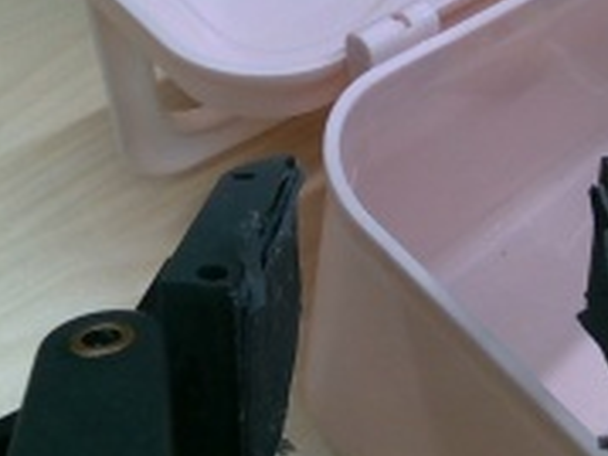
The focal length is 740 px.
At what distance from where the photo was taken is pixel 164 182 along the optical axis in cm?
28.3

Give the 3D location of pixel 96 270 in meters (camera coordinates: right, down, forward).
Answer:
(-0.070, 0.014, 0.262)

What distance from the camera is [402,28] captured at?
0.15 m

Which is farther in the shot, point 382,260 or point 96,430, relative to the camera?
point 382,260

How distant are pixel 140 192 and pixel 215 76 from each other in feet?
0.41

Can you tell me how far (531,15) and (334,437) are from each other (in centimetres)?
13.1

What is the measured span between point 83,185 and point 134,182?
0.71 inches

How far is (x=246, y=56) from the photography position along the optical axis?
172 millimetres

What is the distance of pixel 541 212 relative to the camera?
281 millimetres

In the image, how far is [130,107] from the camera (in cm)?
23.3

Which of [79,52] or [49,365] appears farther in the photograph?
[79,52]

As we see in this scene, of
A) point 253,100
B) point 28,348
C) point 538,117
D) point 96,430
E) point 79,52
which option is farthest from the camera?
point 79,52

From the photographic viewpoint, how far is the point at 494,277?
0.27 m

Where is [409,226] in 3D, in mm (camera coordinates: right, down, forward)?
(33, -1, 229)

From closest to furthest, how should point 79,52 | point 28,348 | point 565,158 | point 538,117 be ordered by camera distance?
point 538,117 → point 28,348 → point 565,158 → point 79,52

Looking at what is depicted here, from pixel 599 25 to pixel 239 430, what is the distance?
0.17 m

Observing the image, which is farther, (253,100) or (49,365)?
(253,100)

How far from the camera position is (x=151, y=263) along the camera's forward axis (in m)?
0.26

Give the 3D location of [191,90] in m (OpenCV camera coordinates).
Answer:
(-0.025, -0.032, 0.172)

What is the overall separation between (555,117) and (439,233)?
0.06 m

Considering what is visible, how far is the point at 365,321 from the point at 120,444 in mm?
94

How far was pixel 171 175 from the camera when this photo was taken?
0.28 m

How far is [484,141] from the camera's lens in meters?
0.21
